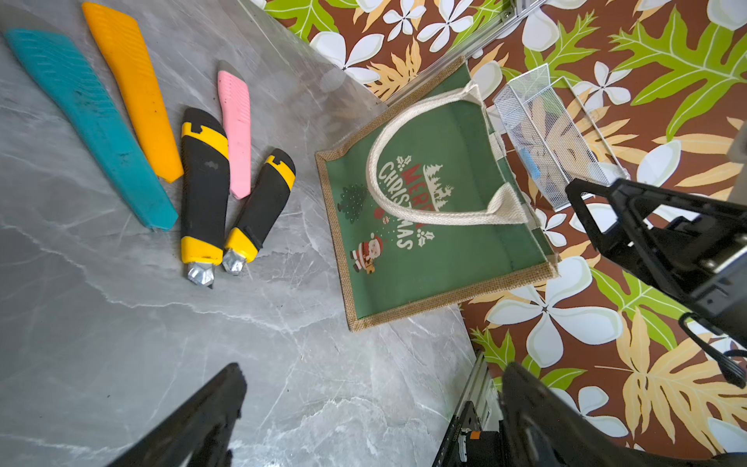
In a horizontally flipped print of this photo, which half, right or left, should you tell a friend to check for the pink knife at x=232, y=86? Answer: right
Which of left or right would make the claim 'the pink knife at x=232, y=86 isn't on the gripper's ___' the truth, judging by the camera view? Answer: right
